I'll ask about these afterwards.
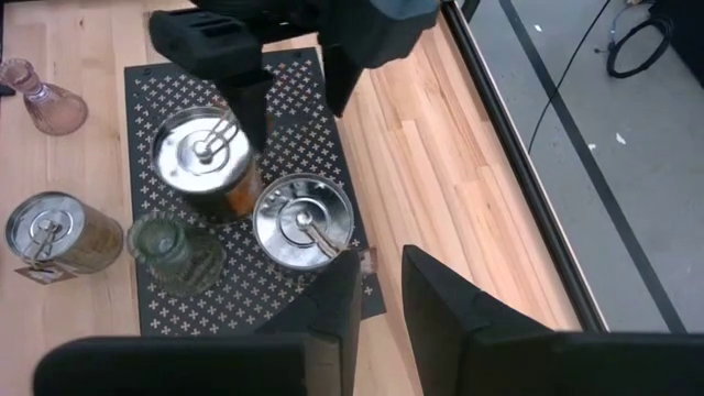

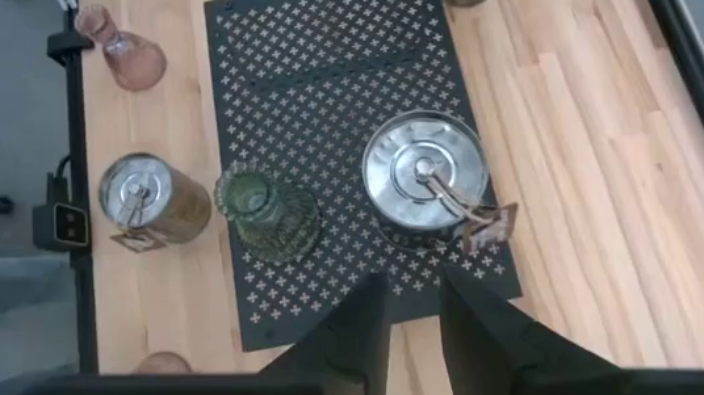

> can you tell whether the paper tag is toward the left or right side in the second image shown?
right
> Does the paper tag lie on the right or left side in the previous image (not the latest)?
left
